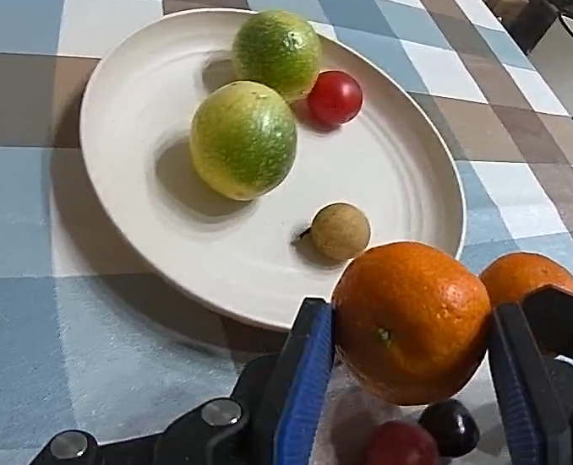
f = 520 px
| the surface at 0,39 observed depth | 28.3 centimeters |
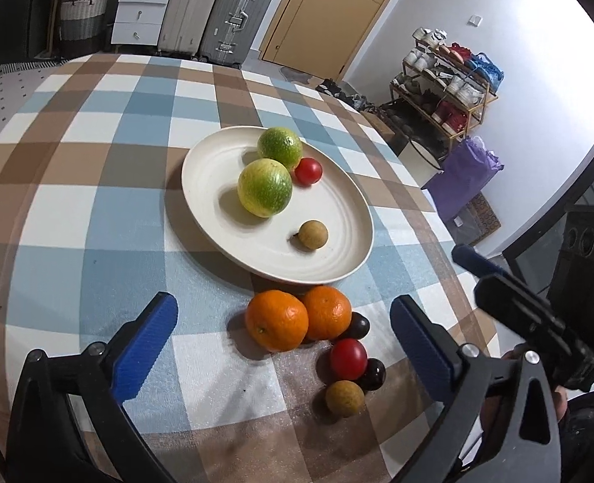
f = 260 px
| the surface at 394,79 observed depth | 173.5 centimeters |
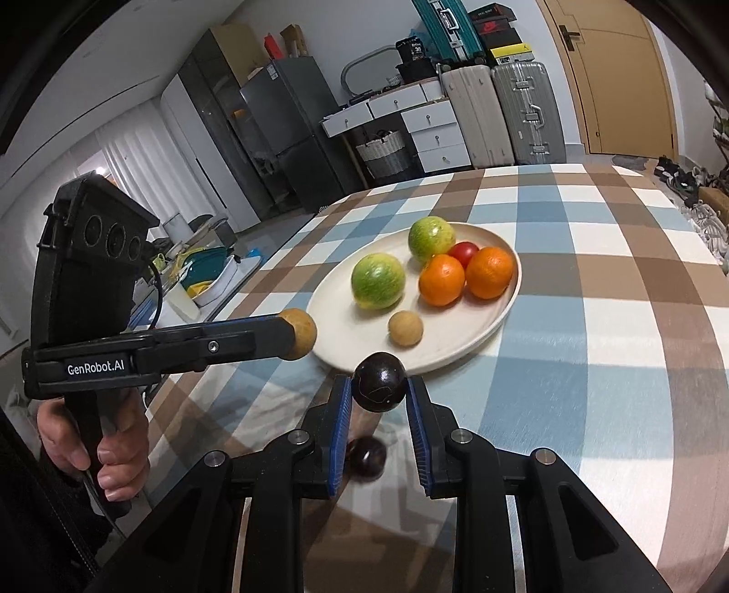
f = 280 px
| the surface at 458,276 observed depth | 21.2 centimeters |
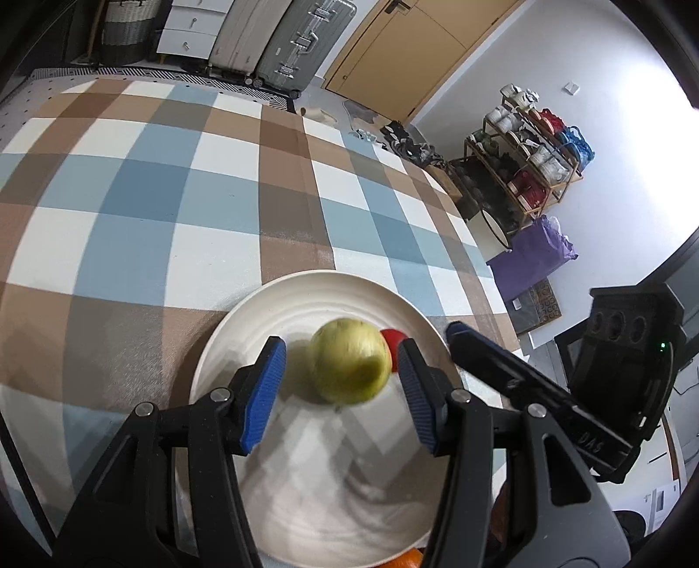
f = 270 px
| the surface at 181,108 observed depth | 26.1 centimeters |
